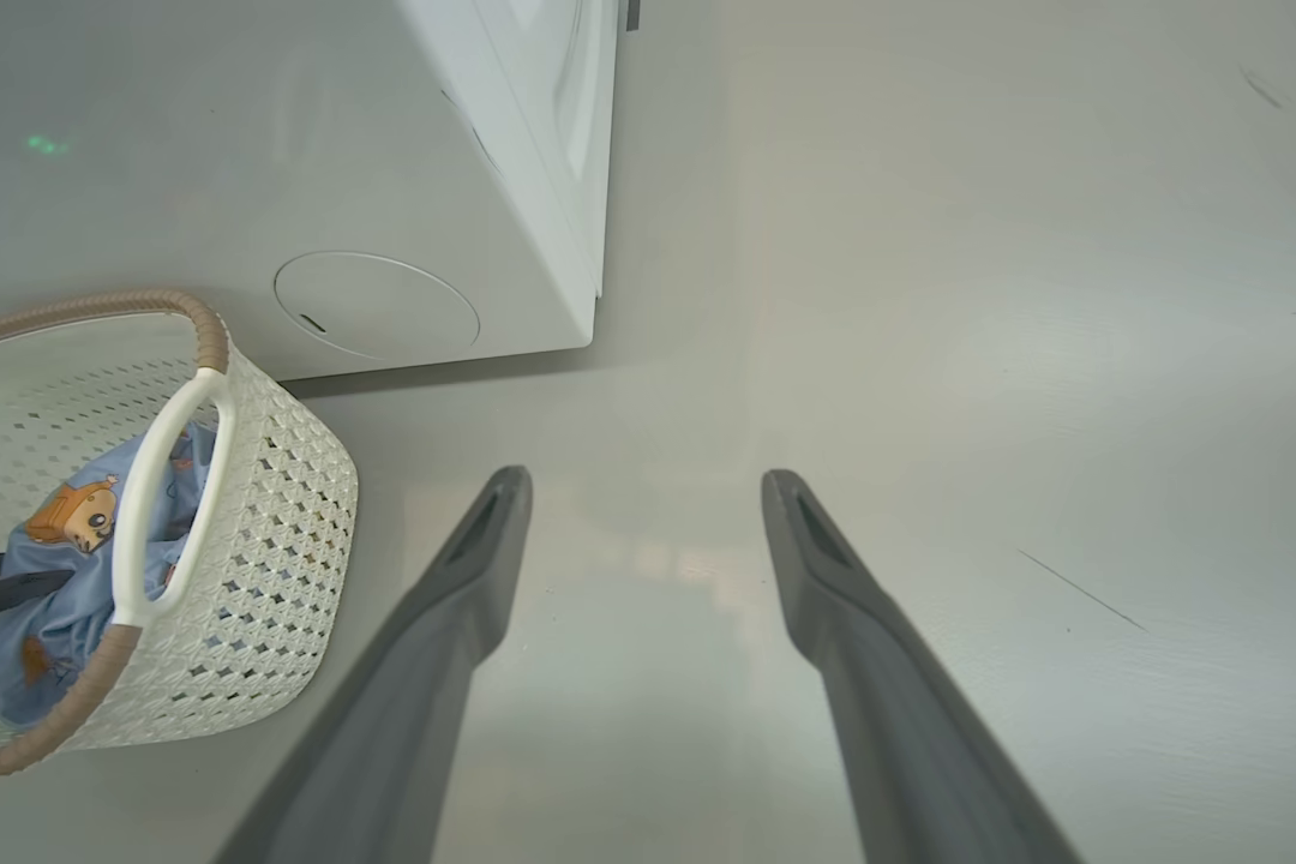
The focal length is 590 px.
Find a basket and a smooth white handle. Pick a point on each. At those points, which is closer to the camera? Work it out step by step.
Basket: at (97, 370), depth: about 37.0 cm
Smooth white handle: at (204, 388), depth: about 26.2 cm
Comparison: 26.2 < 37.0
Answer: smooth white handle
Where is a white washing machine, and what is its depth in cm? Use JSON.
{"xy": [321, 160], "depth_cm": 25.3}
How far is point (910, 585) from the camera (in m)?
0.314
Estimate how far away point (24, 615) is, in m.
0.299
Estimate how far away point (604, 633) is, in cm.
34.1
